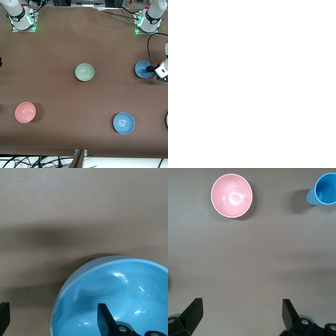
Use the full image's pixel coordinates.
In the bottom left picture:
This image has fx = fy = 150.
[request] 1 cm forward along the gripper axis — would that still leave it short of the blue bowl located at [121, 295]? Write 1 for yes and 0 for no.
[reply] 1
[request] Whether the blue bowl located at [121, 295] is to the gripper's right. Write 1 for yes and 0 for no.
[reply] 1
